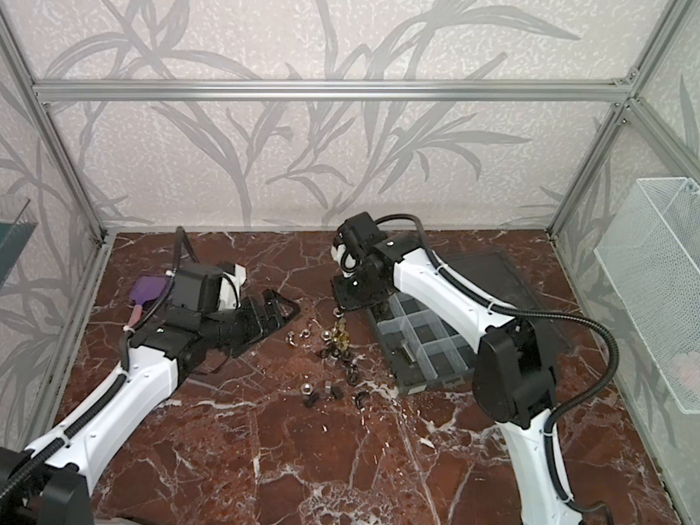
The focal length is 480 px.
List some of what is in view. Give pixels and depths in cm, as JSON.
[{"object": "brass wing nut", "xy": [343, 339], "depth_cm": 102.4}]
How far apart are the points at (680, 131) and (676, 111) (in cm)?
4.2
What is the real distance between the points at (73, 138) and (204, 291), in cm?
64.1
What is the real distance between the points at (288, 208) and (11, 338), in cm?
67.1
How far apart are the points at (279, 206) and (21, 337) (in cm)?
64.3
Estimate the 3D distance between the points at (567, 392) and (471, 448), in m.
0.244
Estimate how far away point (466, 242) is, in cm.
122.5
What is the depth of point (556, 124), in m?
1.061
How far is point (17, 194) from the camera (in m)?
0.955
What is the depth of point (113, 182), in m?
1.167
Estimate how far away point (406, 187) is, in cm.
119.6
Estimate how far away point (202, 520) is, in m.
0.807
